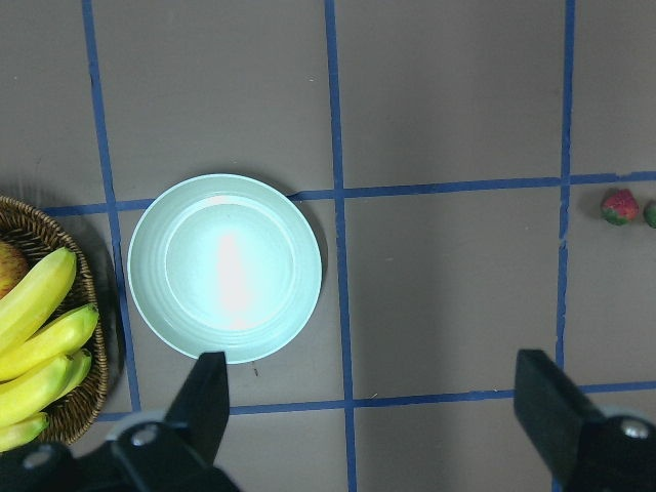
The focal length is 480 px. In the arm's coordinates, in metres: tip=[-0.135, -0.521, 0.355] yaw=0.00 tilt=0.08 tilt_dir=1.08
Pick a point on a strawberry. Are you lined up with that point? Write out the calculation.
Strawberry: at (620, 207)
Going straight down, the gripper lands at: (342, 234)
Offset right in the picture ≈ 0.281 m
Offset up in the picture ≈ 0.027 m
Picture right, in the arm's axes = (cos(yaw), sin(yaw)) = (cos(0.00), sin(0.00)) = (1.000, 0.000)
Picture up, in the arm's axes = (-sin(yaw), cos(yaw)) = (0.000, 1.000)
Move = offset right · picture right + offset up · picture up = 0.281 · (1.000, 0.000) + 0.027 · (0.000, 1.000) = (0.281, 0.027) m
Goal = tip + move = (-0.135, -0.521) + (0.281, 0.027) = (0.146, -0.494) m
Distance to move = √(0.281² + 0.027²) = 0.282 m
Lined up (within 0.02 m)? 0.282 ≥ 0.02, so no
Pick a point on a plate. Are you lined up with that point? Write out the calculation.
Plate: at (223, 260)
Going straight down, the gripper lands at: (342, 234)
Offset right in the picture ≈ -0.126 m
Offset up in the picture ≈ -0.025 m
Picture right, in the arm's axes = (cos(yaw), sin(yaw)) = (cos(0.00), sin(0.00)) = (1.000, 0.000)
Picture up, in the arm's axes = (-sin(yaw), cos(yaw)) = (0.000, 1.000)
Move = offset right · picture right + offset up · picture up = -0.126 · (1.000, 0.000) + (-0.025) · (0.000, 1.000) = (-0.126, -0.025) m
Goal = tip + move = (-0.135, -0.521) + (-0.126, -0.025) = (-0.261, -0.546) m
Distance to move = √((-0.126)² + (-0.025)²) = 0.128 m
Lined up (within 0.02 m)? 0.128 ≥ 0.02, so no
